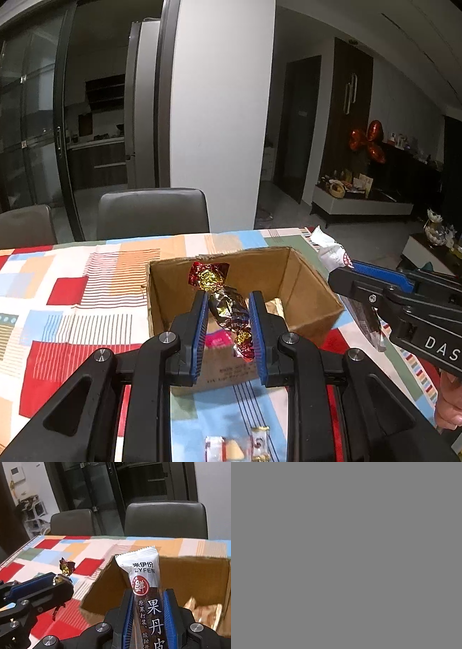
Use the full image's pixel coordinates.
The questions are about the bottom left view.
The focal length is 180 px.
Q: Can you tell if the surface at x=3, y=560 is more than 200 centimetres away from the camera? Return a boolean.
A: false
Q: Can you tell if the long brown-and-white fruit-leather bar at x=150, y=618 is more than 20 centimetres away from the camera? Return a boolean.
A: false
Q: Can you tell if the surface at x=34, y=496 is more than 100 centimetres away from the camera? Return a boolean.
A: true
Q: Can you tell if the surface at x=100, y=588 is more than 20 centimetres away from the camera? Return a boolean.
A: true
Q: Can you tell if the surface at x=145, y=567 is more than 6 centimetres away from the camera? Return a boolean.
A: true
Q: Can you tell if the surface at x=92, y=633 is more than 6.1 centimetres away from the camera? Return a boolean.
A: true
